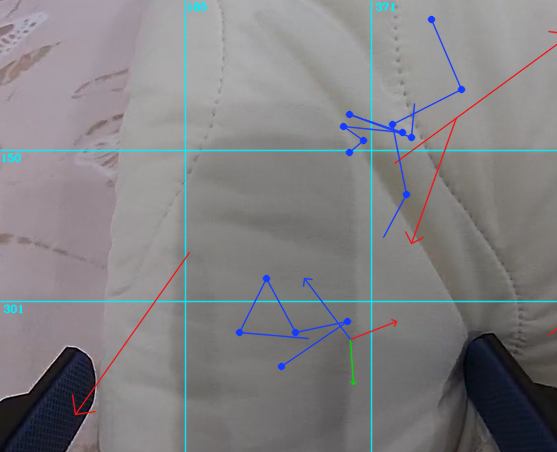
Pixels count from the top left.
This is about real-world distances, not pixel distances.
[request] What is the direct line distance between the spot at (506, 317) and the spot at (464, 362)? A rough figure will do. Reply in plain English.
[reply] Just about 16 mm.
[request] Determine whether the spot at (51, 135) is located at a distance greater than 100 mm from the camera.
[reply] yes
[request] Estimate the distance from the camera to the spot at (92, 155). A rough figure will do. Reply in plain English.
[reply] 195 mm.
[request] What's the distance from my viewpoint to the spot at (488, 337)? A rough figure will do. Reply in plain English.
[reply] About 101 mm from the camera.
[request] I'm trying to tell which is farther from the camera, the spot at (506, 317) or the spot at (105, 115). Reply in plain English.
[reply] Looks like the spot at (105, 115).
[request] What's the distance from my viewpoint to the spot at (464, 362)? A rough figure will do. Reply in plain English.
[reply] The depth is 105 mm.
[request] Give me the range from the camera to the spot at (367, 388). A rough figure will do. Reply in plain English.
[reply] Somewhere near 92 mm.
